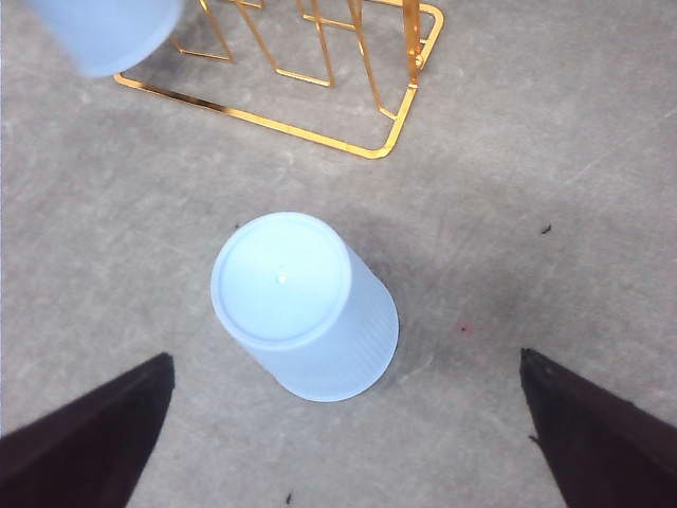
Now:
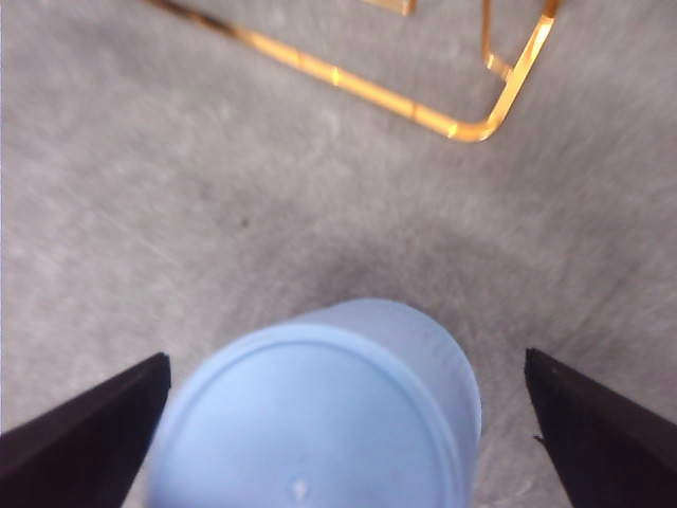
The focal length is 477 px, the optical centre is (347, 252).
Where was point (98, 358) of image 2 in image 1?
[142, 325]
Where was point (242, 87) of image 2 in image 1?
[227, 141]
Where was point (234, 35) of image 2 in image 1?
[219, 110]
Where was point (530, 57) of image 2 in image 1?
[406, 106]
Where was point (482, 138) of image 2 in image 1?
[383, 156]
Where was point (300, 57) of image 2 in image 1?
[264, 119]
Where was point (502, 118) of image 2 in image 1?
[394, 143]
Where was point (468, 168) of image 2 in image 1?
[376, 175]
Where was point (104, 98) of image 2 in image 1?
[133, 158]
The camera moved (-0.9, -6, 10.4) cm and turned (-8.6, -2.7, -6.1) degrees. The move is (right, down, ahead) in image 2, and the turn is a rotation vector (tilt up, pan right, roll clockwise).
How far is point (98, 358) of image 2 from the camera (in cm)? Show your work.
Match in image 1: (142, 325)
Lens distortion: small
Corrected for the turn = (142, 325) rotated by (8.6, 2.7, 6.1) degrees = (167, 232)
Parallax in y = 232 - 358 = -126 px
Pixels from centre = 232 - 252 = -20 px
Depth = (focal length · move down - pixels from centre · move ahead) / parallax = (477 · (-6) - (-20) · 10.4) / (-126) = (-2862 - (-208)) / (-126) = -2654 / (-126) = 21.1 cm
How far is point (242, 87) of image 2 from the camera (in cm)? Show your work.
Match in image 1: (227, 141)
Lens distortion: small
Corrected for the turn = (227, 141) rotated by (8.6, 2.7, 6.1) degrees = (262, 52)
Parallax in y = 52 - 87 = -35 px
Pixels from centre = 52 - 252 = -200 px
Depth = (focal length · move down - pixels from centre · move ahead) / parallax = (477 · (-6) - (-200) · 10.4) / (-35) = (-2862 - (-2080)) / (-35) = -782 / (-35) = 22.3 cm
